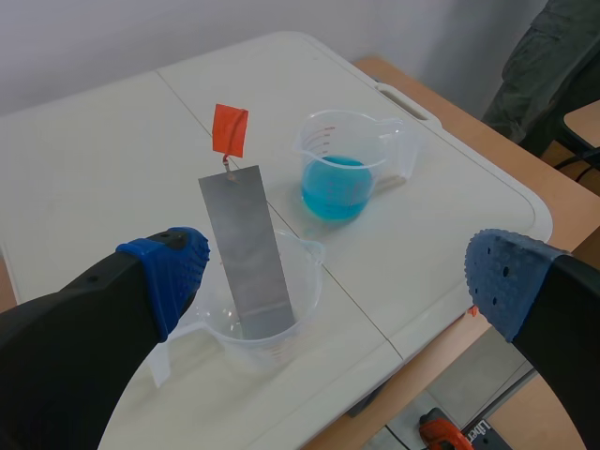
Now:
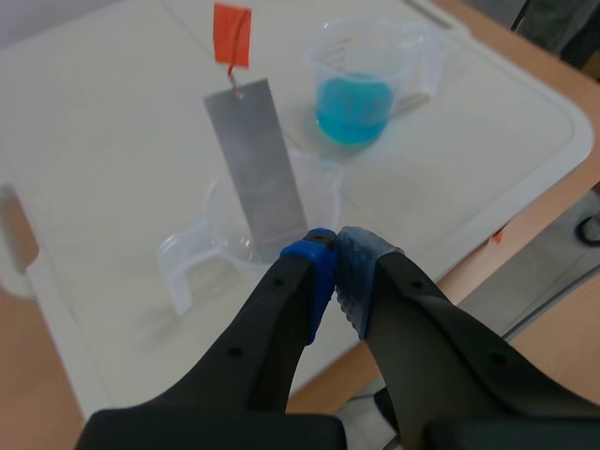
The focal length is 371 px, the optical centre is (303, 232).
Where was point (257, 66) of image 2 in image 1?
[248, 143]
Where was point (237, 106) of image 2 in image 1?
[230, 189]
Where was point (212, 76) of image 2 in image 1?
[205, 151]
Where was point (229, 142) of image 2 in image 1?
[220, 220]
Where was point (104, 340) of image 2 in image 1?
hidden
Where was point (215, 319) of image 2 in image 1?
[192, 392]
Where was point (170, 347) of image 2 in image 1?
[143, 422]
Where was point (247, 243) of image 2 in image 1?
[229, 314]
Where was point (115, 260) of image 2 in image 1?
hidden
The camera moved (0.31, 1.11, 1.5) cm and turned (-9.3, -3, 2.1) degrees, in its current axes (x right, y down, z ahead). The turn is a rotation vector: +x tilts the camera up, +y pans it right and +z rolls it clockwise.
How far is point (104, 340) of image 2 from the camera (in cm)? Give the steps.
Match in image 1: hidden, so can't triangulate
Depth by eye ≈ 28.0 cm
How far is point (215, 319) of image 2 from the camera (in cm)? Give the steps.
Match in image 1: (192, 392)
Lens distortion: small
With the camera's turn undone = (192, 392) rotated by (9.3, 3, -2.1) degrees = (223, 326)
Disparity in x = 223 - 215 = 8 px, too small to triangulate
Depth by eye ≈ 29.0 cm
